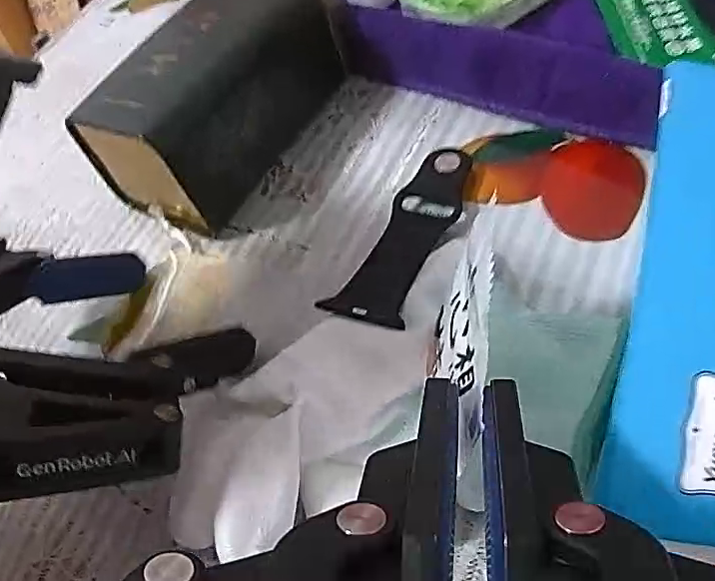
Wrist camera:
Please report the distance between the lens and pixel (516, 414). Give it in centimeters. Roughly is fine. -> 11 centimeters
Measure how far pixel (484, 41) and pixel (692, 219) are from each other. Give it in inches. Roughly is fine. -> 5 inches
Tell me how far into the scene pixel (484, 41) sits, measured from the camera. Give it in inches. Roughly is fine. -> 9 inches
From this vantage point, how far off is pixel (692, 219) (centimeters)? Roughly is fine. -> 14 centimeters
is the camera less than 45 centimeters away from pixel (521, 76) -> yes
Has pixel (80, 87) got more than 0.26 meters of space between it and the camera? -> yes
